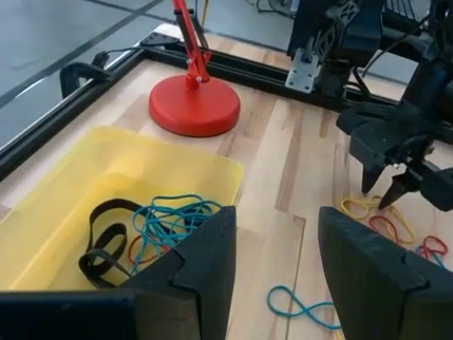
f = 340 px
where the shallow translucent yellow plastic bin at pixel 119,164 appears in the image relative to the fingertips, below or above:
above
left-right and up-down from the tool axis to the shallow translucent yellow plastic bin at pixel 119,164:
6.9 in left and 3.8 in down
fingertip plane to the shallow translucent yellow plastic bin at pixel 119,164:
12.2 in
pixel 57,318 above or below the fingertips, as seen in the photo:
below
